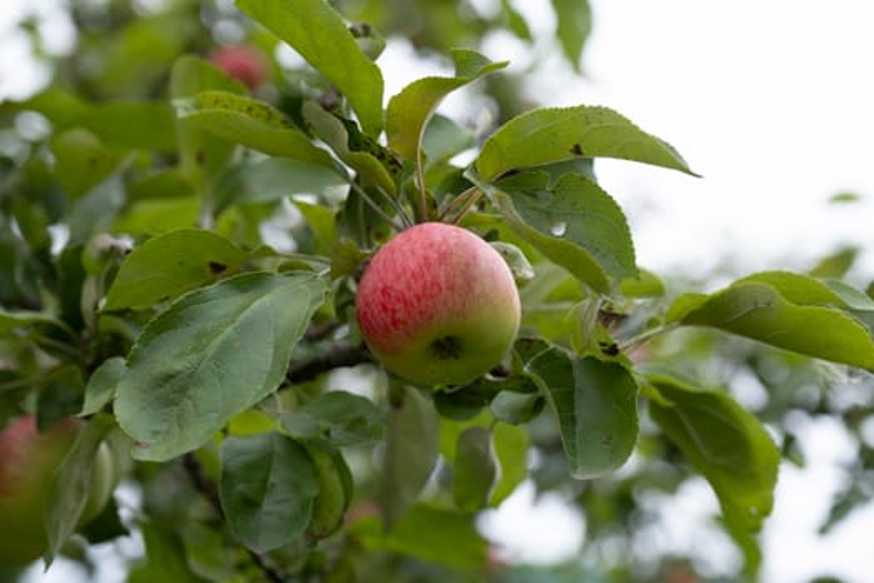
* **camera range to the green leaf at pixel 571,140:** 74.4 cm
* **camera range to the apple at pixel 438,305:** 71.5 cm
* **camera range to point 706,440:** 83.5 cm
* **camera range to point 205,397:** 68.9 cm
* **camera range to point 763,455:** 83.7 cm
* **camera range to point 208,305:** 72.8 cm
